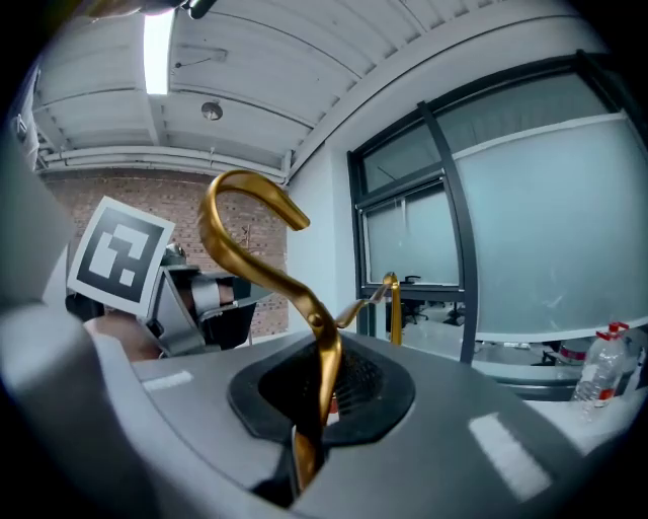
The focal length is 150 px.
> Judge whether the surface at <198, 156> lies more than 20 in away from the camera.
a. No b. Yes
b.
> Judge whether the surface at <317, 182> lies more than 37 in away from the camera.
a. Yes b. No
a.
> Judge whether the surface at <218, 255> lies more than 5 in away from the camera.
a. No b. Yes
a.
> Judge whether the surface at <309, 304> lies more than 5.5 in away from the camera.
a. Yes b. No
b.
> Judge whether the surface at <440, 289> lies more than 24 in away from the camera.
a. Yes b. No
a.
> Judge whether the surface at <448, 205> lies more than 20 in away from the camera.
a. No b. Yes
b.
